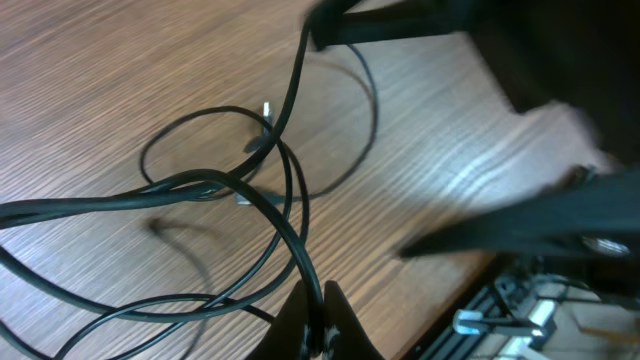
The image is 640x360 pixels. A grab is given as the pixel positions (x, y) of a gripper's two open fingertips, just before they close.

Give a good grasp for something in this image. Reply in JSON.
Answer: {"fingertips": [[220, 282], [232, 318]]}

